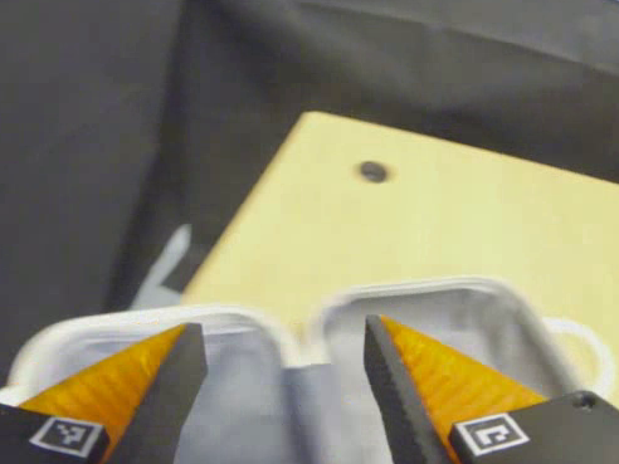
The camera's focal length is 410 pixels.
Q: Depth of the spot at <24, 230> from the viewer?
A: 67.7cm, roughly.
Q: Give the depth of the spot at <492, 423> relative to the camera.
A: 7.5cm or so.
Q: distance from camera to the spot at <87, 98>?
A: Estimated at 74.5cm.
Q: Tell me how far into the scene the spot at <188, 49> sits, measured from the camera.
A: 101.2cm or so.
